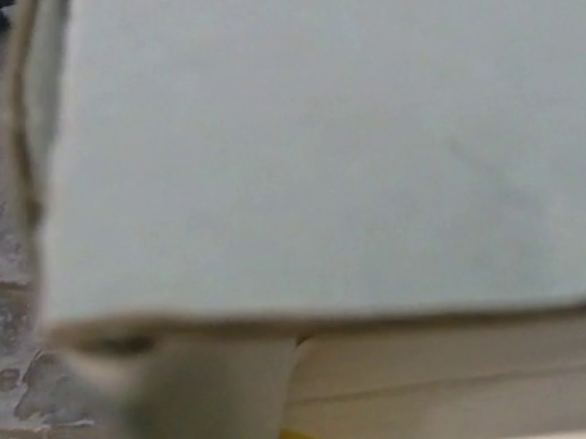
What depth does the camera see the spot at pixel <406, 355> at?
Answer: Around 0.162 metres.
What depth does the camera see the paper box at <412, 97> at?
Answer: Around 0.045 metres.
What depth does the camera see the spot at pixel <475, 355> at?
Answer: Around 0.161 metres.
